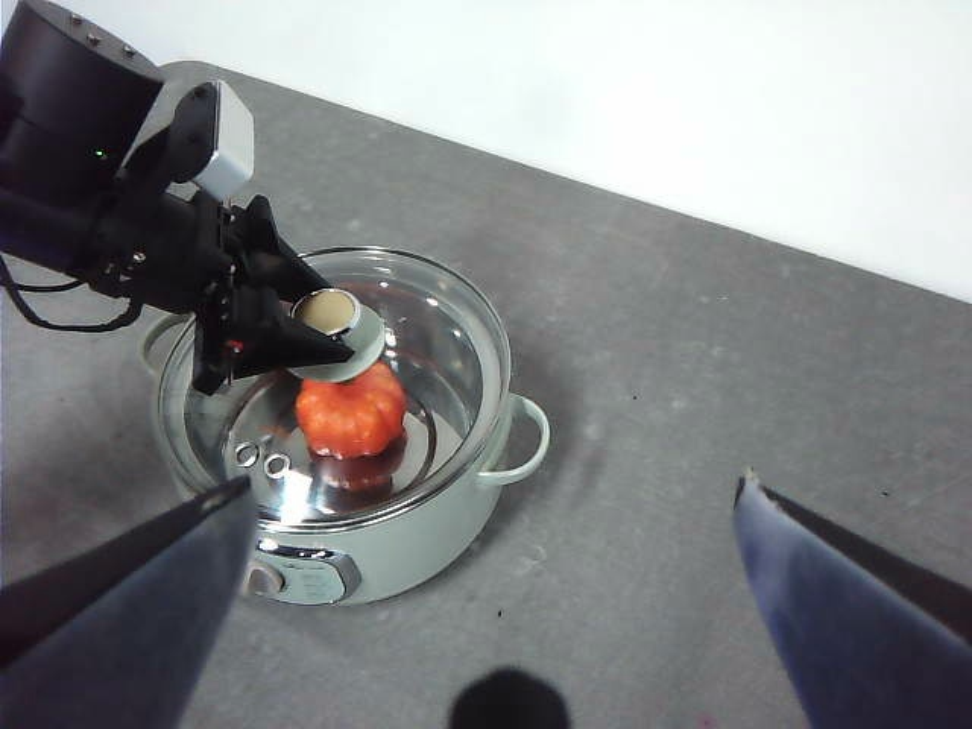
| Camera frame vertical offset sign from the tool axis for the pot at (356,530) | down |
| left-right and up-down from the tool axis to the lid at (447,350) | left 4.0 cm, down 11.7 cm |
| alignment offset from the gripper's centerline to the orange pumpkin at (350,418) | left 10.7 cm, down 14.5 cm |
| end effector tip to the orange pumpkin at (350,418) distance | 37.9 cm |
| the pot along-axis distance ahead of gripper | 23.1 cm |
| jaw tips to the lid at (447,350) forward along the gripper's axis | 39.9 cm |
